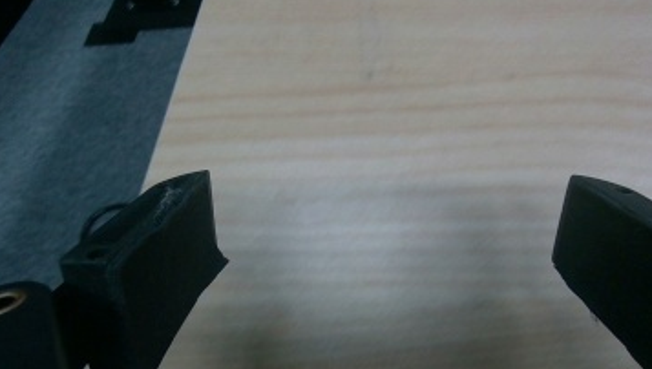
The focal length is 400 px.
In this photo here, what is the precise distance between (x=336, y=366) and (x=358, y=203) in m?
0.049

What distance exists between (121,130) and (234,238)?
889 millimetres

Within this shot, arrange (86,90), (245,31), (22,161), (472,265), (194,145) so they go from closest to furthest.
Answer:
(472,265)
(194,145)
(245,31)
(22,161)
(86,90)

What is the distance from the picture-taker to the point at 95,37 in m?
1.078

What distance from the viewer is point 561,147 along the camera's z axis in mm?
131

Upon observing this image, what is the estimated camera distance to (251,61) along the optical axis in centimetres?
17.2

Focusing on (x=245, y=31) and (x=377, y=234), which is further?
(x=245, y=31)

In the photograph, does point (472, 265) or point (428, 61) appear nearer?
point (472, 265)

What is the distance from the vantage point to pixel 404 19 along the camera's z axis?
0.173 metres

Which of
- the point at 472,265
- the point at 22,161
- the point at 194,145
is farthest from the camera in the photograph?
the point at 22,161

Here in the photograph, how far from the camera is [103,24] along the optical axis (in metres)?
1.102

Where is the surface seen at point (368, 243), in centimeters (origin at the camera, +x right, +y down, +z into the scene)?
(1.3, 1.8, 12.3)

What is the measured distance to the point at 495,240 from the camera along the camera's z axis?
118 millimetres

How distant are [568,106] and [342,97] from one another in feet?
0.275

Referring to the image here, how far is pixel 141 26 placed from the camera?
1079mm

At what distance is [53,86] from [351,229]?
113.1 centimetres

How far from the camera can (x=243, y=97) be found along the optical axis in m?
0.161

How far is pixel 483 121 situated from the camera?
0.140 meters

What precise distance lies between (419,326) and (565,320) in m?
0.040

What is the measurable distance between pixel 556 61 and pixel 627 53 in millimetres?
28

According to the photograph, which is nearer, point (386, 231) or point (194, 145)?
point (386, 231)

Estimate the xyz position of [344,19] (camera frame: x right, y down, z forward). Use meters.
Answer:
(0.008, -0.075, 0.178)

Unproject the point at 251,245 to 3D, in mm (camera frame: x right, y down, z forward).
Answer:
(-24, 19, 128)
